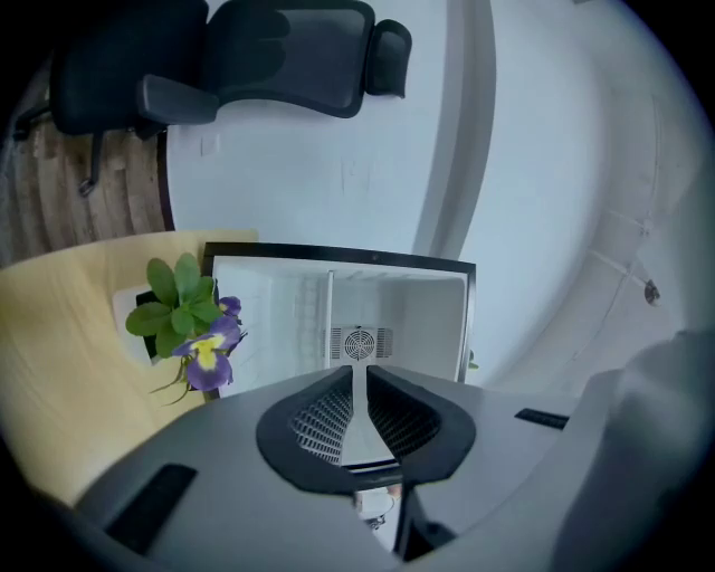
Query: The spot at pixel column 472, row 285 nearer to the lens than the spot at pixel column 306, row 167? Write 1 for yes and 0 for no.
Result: 1
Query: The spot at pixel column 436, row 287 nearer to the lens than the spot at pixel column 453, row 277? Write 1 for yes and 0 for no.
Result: 0
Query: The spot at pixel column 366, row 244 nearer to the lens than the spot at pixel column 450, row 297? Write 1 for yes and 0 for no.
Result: 0
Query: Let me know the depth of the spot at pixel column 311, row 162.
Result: The camera is 53.0 cm from the spot at pixel column 311, row 162.
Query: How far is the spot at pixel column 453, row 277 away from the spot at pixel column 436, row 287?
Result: My estimate is 6.4 cm.
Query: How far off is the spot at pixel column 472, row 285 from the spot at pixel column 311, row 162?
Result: Straight line: 64.6 cm.
